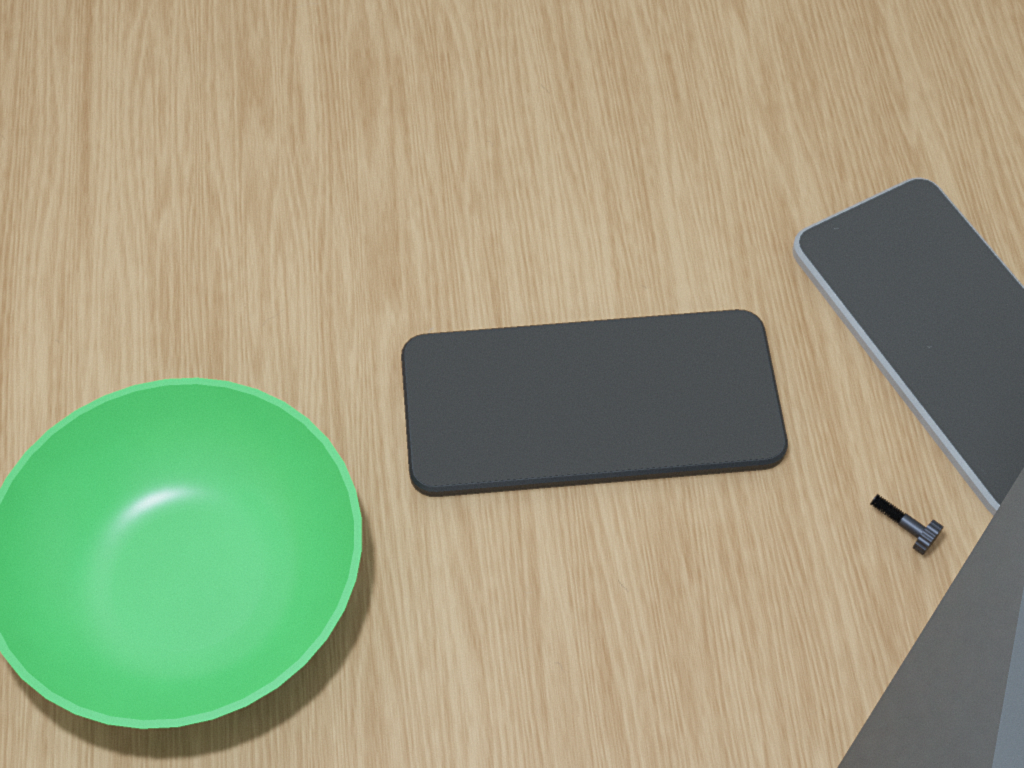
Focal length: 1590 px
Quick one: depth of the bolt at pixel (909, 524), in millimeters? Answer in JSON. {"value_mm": 636}
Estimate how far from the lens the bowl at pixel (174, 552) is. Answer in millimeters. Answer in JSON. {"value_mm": 635}
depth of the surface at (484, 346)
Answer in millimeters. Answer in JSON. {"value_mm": 679}
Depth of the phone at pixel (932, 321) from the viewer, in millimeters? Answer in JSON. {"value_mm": 686}
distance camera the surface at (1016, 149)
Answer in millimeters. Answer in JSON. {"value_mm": 743}
